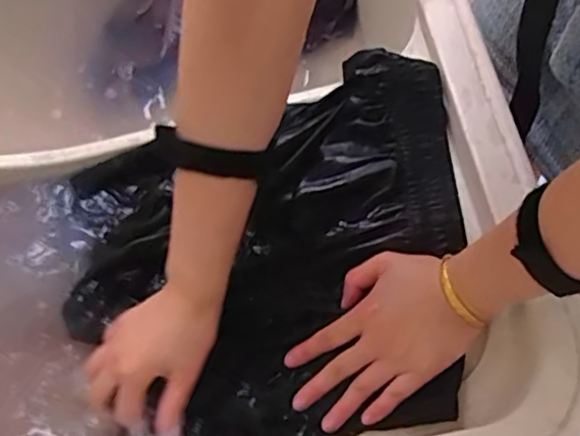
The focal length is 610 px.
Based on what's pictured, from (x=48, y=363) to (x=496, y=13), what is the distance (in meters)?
0.518

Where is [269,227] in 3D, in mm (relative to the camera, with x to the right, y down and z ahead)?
(-17, 11, 534)

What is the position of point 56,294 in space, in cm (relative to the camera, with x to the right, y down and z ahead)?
(-20.5, 7.0, 53.9)

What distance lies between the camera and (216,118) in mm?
395

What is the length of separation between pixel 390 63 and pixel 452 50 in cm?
6.1

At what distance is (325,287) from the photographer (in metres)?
0.508

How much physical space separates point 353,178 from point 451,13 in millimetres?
176

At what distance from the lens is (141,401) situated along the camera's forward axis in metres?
0.465

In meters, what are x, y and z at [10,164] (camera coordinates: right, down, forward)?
(-0.258, -0.046, 0.581)

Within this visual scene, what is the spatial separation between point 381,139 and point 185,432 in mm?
293

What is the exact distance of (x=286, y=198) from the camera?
541 millimetres

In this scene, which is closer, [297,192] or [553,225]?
[553,225]

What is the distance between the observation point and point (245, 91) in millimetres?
390

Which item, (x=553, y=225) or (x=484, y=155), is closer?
(x=553, y=225)

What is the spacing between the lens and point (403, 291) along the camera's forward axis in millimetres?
463

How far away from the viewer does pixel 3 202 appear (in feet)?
1.897

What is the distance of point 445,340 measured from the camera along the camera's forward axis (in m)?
0.450

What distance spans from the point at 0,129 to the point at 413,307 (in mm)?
519

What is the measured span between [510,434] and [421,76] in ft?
0.986

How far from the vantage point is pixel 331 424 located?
0.465 meters
